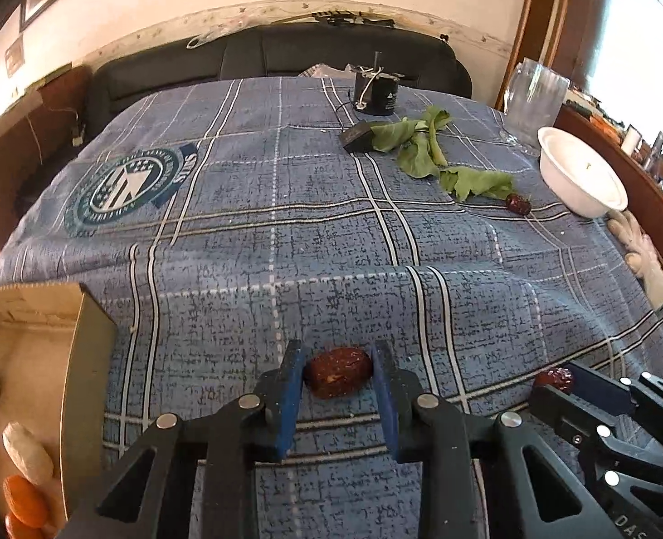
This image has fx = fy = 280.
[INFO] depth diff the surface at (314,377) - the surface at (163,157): -12 cm
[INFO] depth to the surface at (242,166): 22 cm
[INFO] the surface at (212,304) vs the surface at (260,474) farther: the surface at (212,304)
